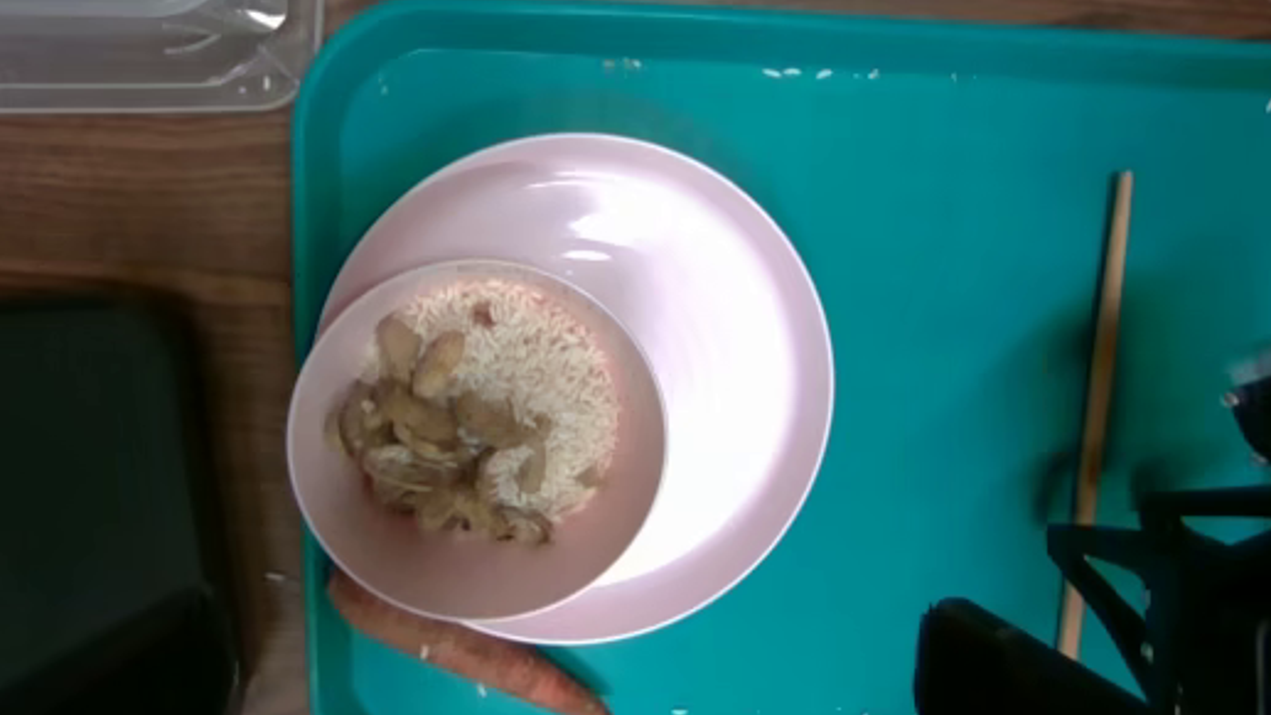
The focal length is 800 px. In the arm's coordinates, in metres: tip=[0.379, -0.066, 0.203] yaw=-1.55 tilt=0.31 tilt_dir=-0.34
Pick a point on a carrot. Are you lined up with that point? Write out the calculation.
Carrot: pixel (507, 664)
Going straight down, the gripper lands at: (516, 354)
Error right in the picture ≈ -0.003 m
Error up in the picture ≈ -0.120 m
Picture right, in the arm's axes = (cos(yaw), sin(yaw)) = (cos(-1.55), sin(-1.55)) = (0.021, -1.000)
Picture up, in the arm's axes = (-sin(yaw), cos(yaw)) = (1.000, 0.021)
Move = error right * picture right + error up * picture up = -0.003 * (0.021, -1.000) + (-0.120) * (1.000, 0.021) = (-0.120, 0.000) m
Target = tip + move = (0.379, -0.066) + (-0.120, 0.000) = (0.259, -0.066) m
Distance to move = sqrt((-0.120)^2 + 0.000^2) = 0.120 m
Lined up (within 0.02 m)? 0.120 >= 0.02, so no
